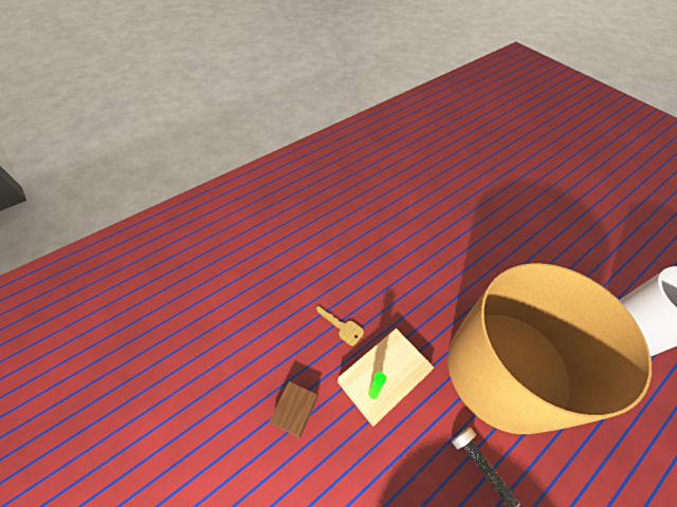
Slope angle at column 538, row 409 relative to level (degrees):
90
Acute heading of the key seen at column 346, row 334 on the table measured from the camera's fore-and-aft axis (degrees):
52
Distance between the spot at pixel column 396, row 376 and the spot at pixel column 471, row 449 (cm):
7.6
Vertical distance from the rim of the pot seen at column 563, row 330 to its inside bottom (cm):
8.8
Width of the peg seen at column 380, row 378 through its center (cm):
0.9
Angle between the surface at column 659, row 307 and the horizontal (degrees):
90
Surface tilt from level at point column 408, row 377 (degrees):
0
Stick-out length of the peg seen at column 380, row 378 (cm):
4.9
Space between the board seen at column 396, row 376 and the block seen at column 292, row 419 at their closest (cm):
2.2
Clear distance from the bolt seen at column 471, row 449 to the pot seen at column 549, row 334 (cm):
1.5
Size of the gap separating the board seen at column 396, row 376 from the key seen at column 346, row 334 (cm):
1.6
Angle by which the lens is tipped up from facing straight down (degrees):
34
